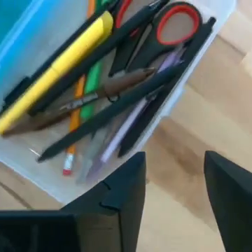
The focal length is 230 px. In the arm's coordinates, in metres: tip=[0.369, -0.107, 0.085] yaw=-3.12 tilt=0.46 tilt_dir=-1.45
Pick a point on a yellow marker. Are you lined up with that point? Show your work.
Yellow marker: at (55, 66)
Spot straight below the gripper: (175, 156)
Offset right in the image ≈ -0.097 m
Offset up in the image ≈ 0.073 m
Image right, in the arm's axes = (cos(yaw), sin(yaw)) = (cos(-3.12), sin(-3.12)) = (-1.000, -0.022)
Image up, in the arm's axes = (-sin(yaw), cos(yaw)) = (0.022, -1.000)
Move = offset right * image right + offset up * image up = -0.097 * (-1.000, -0.022) + 0.073 * (0.022, -1.000) = (0.099, -0.071) m
Goal = tip + move = (0.369, -0.107) + (0.099, -0.071) = (0.468, -0.178) m
Distance to move = sqrt(0.099^2 + (-0.071)^2) = 0.122 m
Lined up (within 0.02 m)? 0.122 >= 0.02, so no
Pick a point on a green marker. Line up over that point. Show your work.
Green marker: at (94, 78)
Spot straight below the gripper: (175, 156)
Offset right in the image ≈ -0.069 m
Offset up in the image ≈ 0.065 m
Image right, in the arm's axes = (cos(yaw), sin(yaw)) = (cos(-3.12), sin(-3.12)) = (-1.000, -0.022)
Image up, in the arm's axes = (-sin(yaw), cos(yaw)) = (0.022, -1.000)
Move = offset right * image right + offset up * image up = -0.069 * (-1.000, -0.022) + 0.065 * (0.022, -1.000) = (0.070, -0.063) m
Goal = tip + move = (0.369, -0.107) + (0.070, -0.063) = (0.439, -0.170) m
Distance to move = sqrt(0.070^2 + (-0.063)^2) = 0.094 m
Lined up already (within 0.02 m)? 0.094 >= 0.02, so no
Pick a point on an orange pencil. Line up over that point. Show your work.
Orange pencil: at (74, 112)
Spot straight below the gripper: (175, 156)
Offset right in the image ≈ -0.086 m
Offset up in the image ≈ 0.037 m
Image right, in the arm's axes = (cos(yaw), sin(yaw)) = (cos(-3.12), sin(-3.12)) = (-1.000, -0.022)
Image up, in the arm's axes = (-sin(yaw), cos(yaw)) = (0.022, -1.000)
Move = offset right * image right + offset up * image up = -0.086 * (-1.000, -0.022) + 0.037 * (0.022, -1.000) = (0.087, -0.035) m
Goal = tip + move = (0.369, -0.107) + (0.087, -0.035) = (0.456, -0.142) m
Distance to move = sqrt(0.087^2 + (-0.035)^2) = 0.094 m
Lined up already (within 0.02 m)? 0.094 >= 0.02, so no
